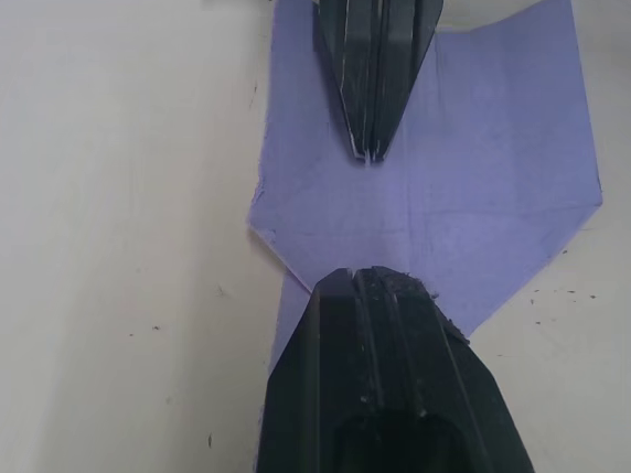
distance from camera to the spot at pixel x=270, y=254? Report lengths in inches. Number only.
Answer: 4
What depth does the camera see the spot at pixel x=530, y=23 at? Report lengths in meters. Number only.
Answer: 0.14
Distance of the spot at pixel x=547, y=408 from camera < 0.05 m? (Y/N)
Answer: N
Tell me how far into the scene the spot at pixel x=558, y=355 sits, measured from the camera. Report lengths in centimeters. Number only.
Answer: 10
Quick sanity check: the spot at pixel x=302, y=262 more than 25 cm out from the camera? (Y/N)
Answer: N
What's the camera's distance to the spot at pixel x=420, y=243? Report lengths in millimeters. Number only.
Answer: 104
